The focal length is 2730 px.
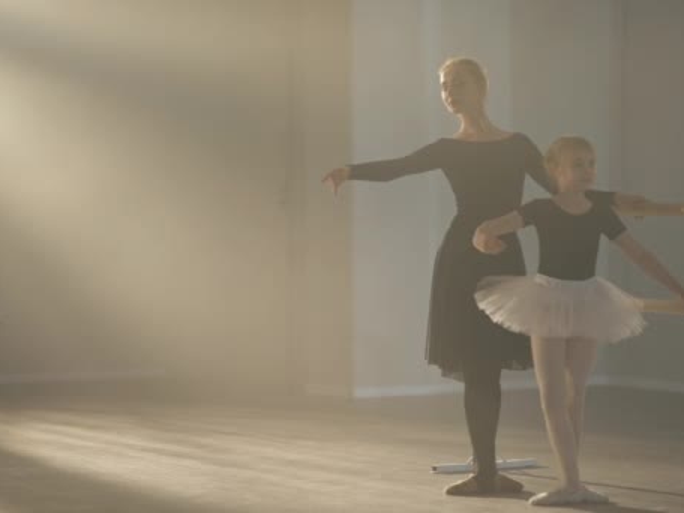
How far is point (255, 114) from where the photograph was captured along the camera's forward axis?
46.7ft

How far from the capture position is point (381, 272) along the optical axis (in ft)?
42.6

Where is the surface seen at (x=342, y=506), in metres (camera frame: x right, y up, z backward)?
(0.00, -0.64, -6.95)

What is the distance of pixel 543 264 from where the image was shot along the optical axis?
688cm

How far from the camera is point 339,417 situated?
36.1 feet

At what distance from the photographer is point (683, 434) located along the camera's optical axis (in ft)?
32.6

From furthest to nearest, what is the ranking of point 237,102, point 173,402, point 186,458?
point 237,102 > point 173,402 > point 186,458

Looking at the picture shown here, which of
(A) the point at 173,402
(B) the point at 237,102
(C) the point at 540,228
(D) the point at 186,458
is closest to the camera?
(C) the point at 540,228

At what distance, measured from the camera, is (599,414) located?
11.1 m

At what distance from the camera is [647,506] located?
698 cm

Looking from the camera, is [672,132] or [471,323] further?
[672,132]

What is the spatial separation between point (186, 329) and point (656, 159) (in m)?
2.99

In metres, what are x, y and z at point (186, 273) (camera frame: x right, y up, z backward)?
(-0.86, -0.10, -15.08)

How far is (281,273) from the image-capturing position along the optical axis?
46.1 feet

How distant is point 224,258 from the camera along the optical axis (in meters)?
14.8

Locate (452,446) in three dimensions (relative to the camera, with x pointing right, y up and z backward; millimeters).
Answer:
(379, -653, -9395)

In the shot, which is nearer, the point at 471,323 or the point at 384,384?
the point at 471,323

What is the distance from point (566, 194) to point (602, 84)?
7.02 meters

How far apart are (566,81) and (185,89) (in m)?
2.36

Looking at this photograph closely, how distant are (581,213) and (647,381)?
680 cm

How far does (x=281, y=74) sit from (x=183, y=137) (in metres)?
1.50

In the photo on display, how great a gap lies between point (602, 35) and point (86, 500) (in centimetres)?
716

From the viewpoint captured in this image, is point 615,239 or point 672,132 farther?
point 672,132
